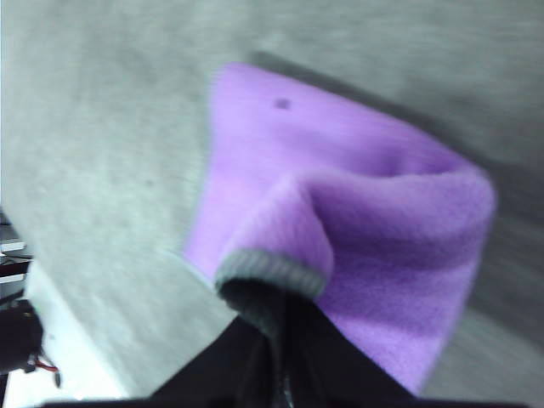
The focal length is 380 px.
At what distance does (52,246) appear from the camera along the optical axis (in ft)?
1.178

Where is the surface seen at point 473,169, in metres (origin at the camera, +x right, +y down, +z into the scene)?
(0.066, -0.011, 0.133)

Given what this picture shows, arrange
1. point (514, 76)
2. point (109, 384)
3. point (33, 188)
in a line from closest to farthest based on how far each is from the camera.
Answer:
point (514, 76), point (109, 384), point (33, 188)

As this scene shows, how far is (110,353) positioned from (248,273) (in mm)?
257

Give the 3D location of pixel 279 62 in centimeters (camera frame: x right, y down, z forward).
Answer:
(0.0, -6.7, 18.5)

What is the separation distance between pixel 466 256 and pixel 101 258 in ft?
0.873

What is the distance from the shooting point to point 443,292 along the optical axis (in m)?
0.133

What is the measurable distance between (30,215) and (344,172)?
1.197ft

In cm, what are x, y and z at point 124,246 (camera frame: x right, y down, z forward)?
(-11.2, 3.1, 28.0)

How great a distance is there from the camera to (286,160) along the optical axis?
0.558ft

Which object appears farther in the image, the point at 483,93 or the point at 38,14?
the point at 38,14

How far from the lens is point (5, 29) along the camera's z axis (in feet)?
1.373

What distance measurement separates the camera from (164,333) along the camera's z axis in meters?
0.252

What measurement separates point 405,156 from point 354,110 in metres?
0.027

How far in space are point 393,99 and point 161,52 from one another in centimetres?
16.0

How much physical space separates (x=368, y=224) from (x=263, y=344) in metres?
0.059

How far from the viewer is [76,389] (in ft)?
1.111

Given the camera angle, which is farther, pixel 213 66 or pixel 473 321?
pixel 213 66

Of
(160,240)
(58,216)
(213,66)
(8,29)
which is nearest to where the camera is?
(213,66)

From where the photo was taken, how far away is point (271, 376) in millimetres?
94

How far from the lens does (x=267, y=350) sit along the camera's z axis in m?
0.088

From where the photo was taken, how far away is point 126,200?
0.276 m

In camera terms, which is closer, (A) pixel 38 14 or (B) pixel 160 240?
(B) pixel 160 240
